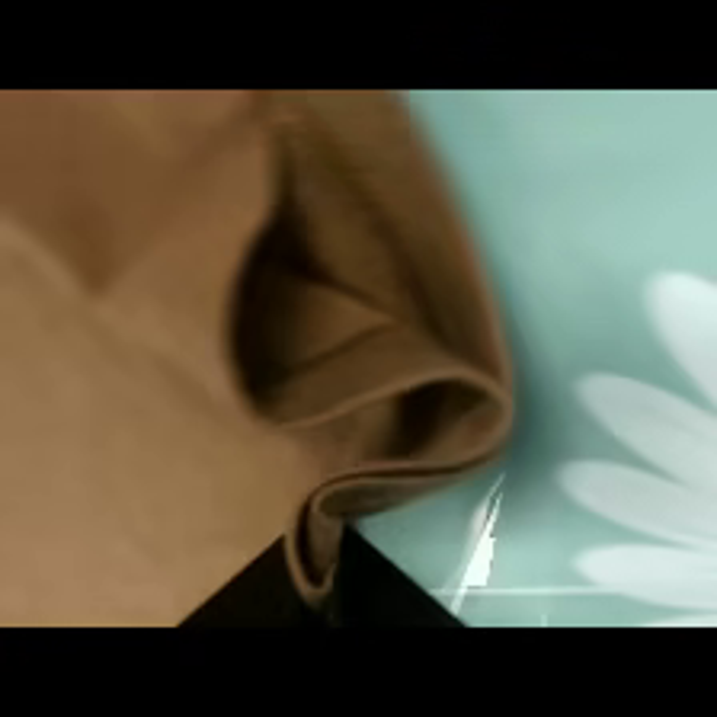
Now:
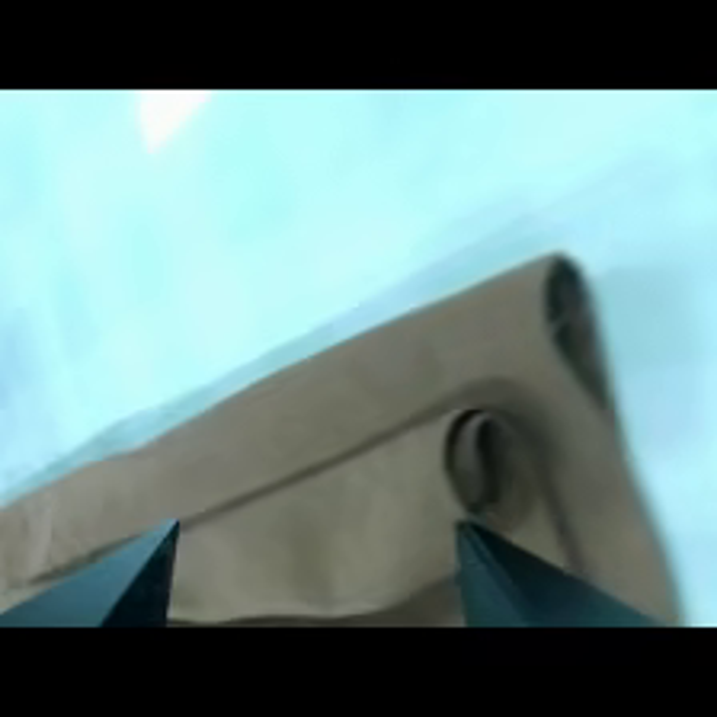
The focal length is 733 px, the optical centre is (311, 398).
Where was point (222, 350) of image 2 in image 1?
out of view
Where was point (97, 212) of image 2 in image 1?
out of view
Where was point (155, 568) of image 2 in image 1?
on the gripper
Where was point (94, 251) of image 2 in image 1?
out of view
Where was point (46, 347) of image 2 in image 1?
out of view
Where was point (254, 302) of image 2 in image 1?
out of view
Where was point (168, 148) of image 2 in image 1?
out of view
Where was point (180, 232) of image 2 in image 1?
out of view
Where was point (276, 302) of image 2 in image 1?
out of view
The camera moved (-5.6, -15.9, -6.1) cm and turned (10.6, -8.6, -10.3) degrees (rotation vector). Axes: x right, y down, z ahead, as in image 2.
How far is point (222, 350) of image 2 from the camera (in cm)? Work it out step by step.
Same point in image 1: out of view, so can't triangulate
Depth ≈ 29.5 cm
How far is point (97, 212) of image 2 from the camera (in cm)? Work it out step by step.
Same point in image 1: out of view, so can't triangulate
Depth ≈ 33.5 cm
